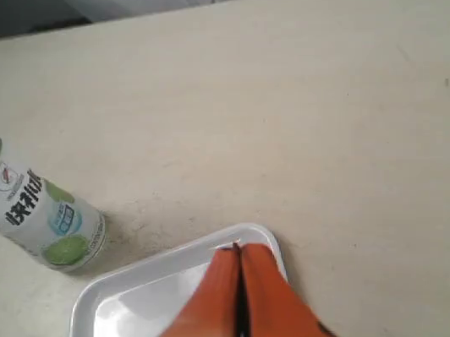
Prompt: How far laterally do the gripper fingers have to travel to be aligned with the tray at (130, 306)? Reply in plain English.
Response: To line the gripper up with the tray at (130, 306), it needs to move 92 millimeters to the left.

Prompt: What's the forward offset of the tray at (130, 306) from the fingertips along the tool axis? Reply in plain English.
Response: In the pointing direction, the distance still to close between the jaws and the tray at (130, 306) is 195 millimeters.

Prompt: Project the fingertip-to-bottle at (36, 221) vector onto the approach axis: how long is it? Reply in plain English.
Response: Along where the gripper points, the separation between its tips and the bottle at (36, 221) is 205 millimeters.

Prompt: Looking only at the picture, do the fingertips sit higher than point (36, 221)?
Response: No.

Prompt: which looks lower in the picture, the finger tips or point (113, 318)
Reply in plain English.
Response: Point (113, 318) is lower in the picture.

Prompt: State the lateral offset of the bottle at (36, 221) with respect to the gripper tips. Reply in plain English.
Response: The horizontal offset in the image from the tool tip to the bottle at (36, 221) is 164 millimeters to the left.

